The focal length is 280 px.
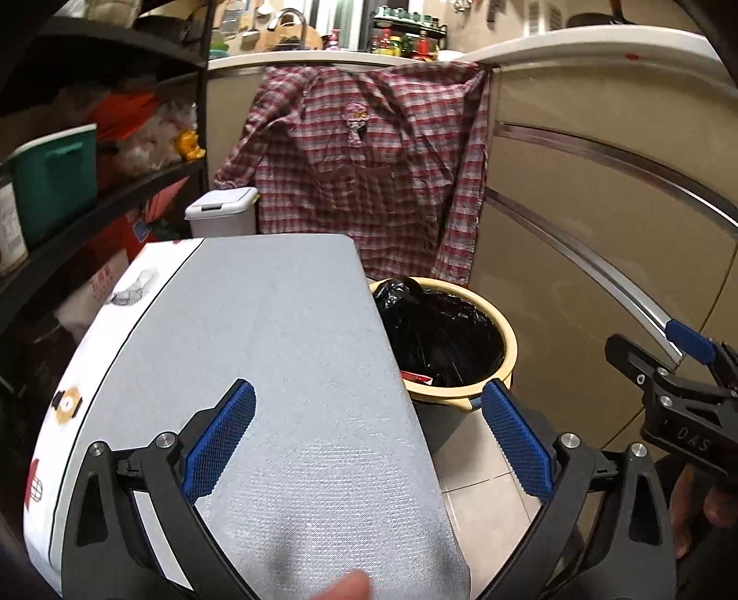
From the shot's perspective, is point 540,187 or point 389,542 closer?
point 389,542

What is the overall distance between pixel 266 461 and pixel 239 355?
0.140 m

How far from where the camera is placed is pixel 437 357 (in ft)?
1.953

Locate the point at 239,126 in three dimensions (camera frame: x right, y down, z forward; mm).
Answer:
(-437, -585, 750)

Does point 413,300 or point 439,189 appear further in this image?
point 439,189

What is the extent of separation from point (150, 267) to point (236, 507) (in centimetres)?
48.3

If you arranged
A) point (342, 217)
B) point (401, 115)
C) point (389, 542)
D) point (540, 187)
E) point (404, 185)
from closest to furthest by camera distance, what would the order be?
point (389, 542), point (540, 187), point (401, 115), point (404, 185), point (342, 217)

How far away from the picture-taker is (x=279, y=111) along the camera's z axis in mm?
733

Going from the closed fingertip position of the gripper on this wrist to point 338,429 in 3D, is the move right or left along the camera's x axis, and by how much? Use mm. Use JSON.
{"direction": "left", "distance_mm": 29}

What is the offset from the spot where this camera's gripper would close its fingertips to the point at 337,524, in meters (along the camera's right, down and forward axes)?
(-0.025, 0.140, 0.041)

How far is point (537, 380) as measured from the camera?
48.5cm

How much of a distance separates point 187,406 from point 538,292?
1.926 feet

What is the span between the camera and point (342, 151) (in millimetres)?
849

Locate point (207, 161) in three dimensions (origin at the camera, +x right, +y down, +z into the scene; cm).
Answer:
(-56.8, -48.9, 79.2)

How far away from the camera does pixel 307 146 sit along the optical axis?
2.679ft

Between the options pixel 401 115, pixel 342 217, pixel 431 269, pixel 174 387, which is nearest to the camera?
pixel 174 387

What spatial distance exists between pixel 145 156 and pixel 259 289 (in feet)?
1.802

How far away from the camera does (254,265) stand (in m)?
0.486

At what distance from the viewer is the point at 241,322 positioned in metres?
0.356

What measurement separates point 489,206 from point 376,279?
547 mm

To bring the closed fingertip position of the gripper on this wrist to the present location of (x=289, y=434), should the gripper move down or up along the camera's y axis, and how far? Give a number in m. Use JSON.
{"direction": "down", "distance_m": 0.089}

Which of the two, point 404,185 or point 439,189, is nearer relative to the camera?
point 439,189

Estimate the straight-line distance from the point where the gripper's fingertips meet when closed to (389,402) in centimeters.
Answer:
16.7

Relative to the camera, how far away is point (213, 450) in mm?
70

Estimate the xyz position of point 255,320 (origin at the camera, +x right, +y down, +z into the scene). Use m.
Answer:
(-0.155, 0.026, 0.365)

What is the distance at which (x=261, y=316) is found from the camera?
0.372 meters

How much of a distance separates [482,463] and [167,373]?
59.8cm
